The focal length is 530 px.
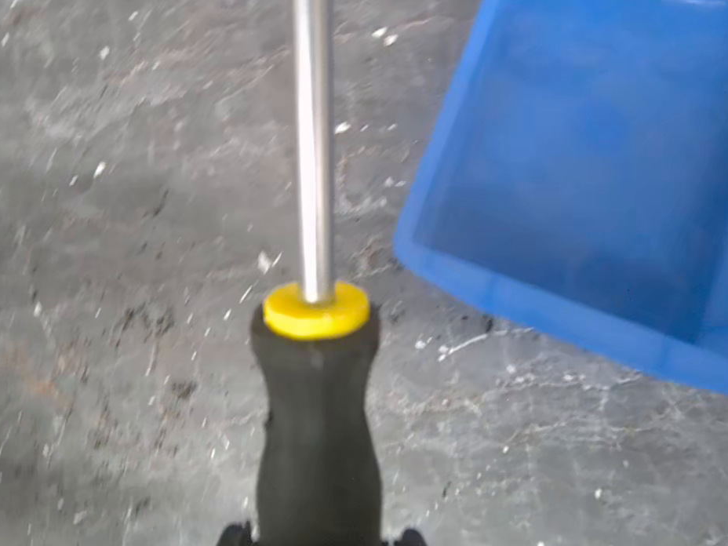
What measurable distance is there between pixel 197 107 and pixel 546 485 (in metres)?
0.241

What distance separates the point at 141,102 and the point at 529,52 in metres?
0.207

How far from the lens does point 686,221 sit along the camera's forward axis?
234 mm

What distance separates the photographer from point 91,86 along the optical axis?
291 millimetres

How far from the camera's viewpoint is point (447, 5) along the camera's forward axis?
0.888 ft

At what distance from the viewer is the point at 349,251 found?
254 millimetres

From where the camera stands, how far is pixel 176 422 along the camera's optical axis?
0.251 m

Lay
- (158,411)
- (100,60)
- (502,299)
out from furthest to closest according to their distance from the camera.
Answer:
(100,60), (158,411), (502,299)

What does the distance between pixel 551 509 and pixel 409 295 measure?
0.331 feet

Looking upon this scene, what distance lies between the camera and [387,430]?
23.7cm

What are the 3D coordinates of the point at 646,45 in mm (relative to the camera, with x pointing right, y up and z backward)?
(132, 100, -250)

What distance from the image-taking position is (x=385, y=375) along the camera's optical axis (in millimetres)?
241

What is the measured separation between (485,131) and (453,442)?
0.135 m

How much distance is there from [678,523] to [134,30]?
0.349 metres

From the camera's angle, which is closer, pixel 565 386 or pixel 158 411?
pixel 565 386

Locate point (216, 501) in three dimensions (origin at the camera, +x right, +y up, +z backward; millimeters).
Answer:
(-68, -97, -242)

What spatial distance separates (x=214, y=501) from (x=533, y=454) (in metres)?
0.142

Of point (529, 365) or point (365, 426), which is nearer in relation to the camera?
point (365, 426)

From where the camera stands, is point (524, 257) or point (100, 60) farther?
point (100, 60)

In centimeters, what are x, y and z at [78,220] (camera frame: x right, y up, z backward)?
(-15.5, 2.7, -27.7)

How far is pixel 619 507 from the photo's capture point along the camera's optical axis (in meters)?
0.221

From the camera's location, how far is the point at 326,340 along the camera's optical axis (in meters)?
0.073

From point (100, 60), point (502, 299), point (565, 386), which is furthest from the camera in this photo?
point (100, 60)
